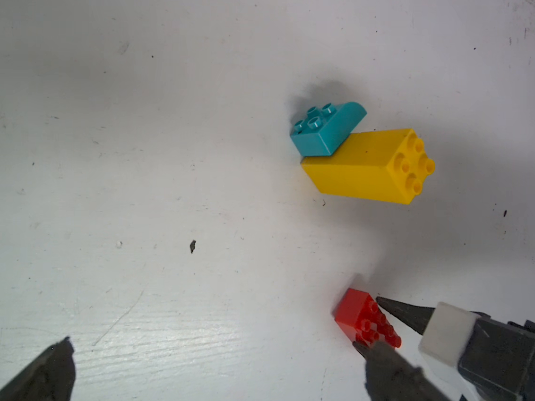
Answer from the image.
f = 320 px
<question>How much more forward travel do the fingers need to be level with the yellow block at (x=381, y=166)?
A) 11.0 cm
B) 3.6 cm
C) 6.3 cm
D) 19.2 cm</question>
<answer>A</answer>
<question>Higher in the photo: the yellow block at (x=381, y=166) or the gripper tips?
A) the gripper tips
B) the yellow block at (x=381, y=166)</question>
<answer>B</answer>
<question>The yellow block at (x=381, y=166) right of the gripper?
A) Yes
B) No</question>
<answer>A</answer>
